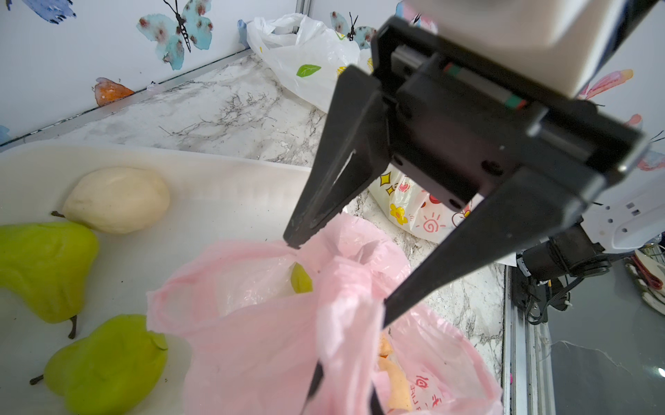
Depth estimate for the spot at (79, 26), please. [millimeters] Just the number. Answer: 304
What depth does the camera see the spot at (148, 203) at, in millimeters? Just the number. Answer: 256
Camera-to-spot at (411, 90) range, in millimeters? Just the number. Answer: 83
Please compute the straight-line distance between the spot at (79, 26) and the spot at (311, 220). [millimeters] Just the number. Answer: 443
